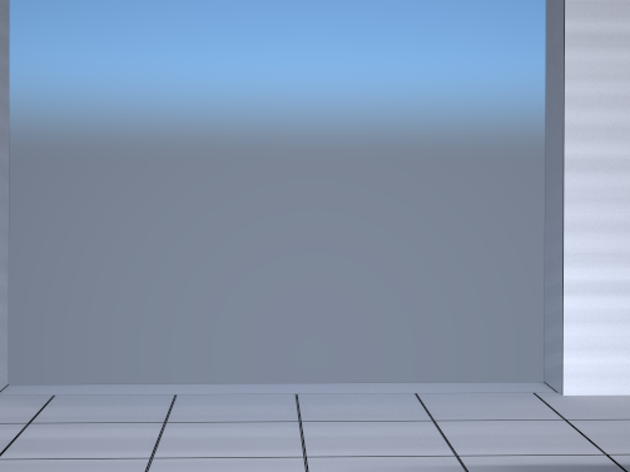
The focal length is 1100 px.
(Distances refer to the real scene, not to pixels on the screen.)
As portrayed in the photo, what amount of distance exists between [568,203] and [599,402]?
99 cm

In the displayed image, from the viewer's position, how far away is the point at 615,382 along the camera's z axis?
221 inches

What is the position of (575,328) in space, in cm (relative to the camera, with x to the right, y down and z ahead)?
(131, 46, 559)

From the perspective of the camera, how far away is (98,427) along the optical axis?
16.1ft

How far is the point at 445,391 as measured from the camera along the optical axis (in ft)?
18.8

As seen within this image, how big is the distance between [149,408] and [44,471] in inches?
43.1

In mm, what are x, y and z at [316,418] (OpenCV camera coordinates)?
(6, 828, 5078)

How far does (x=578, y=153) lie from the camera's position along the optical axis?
553 centimetres

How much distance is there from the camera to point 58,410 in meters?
5.23

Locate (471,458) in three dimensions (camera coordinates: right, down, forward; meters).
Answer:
(0.62, 0.87, 4.40)

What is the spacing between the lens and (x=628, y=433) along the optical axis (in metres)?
4.82

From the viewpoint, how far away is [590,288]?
220 inches

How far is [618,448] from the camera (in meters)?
4.57

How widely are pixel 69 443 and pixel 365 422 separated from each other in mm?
1300

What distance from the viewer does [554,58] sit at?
5.68 metres
